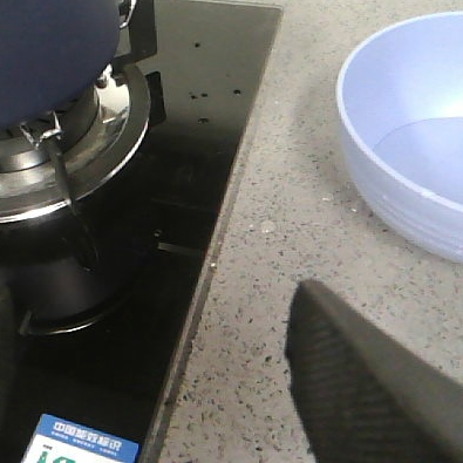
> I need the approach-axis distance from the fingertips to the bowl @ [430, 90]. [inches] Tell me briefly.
Roughly 8.8 inches.
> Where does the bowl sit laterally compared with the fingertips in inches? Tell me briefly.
6.3 inches right or so.
